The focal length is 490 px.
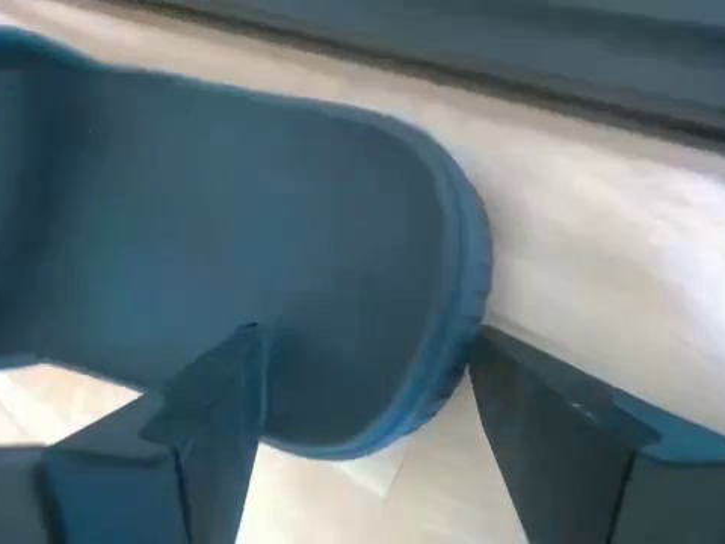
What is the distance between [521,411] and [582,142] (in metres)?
0.06

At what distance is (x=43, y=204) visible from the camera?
0.448 feet

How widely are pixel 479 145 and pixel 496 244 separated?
2.4 centimetres

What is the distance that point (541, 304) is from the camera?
11.5 centimetres

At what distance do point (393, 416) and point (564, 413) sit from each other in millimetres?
38

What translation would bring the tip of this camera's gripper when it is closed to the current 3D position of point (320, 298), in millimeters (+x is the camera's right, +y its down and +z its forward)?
(-13, -12, 2)

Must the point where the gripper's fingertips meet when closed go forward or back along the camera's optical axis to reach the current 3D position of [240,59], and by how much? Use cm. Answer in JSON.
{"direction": "forward", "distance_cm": 3.7}

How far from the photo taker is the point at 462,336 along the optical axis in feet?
0.34

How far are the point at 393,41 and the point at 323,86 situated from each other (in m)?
0.02

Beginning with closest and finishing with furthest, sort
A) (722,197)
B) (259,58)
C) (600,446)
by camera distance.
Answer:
(600,446) < (722,197) < (259,58)

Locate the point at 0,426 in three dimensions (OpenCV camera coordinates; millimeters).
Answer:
(-143, 61, 184)

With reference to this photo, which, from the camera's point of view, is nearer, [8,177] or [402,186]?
[402,186]

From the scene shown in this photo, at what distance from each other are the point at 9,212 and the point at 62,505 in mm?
137

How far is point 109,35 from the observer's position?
0.17 m

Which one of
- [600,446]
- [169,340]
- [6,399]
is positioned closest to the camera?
[600,446]

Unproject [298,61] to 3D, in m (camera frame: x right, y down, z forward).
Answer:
(-0.019, -0.060, 0.139)

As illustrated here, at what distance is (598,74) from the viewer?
0.10m

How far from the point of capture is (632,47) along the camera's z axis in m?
0.10

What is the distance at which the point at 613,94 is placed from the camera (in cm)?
10.5

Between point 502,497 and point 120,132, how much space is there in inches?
5.36

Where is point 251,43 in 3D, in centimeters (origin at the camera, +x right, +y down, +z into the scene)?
(-3.4, -6.9, 14.6)

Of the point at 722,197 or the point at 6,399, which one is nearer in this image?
the point at 722,197

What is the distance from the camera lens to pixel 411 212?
10.6 centimetres

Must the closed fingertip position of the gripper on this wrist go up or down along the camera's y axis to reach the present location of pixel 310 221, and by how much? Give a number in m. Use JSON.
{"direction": "up", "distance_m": 0.030}

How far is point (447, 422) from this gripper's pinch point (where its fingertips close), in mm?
28

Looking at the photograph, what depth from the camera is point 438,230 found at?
0.340ft
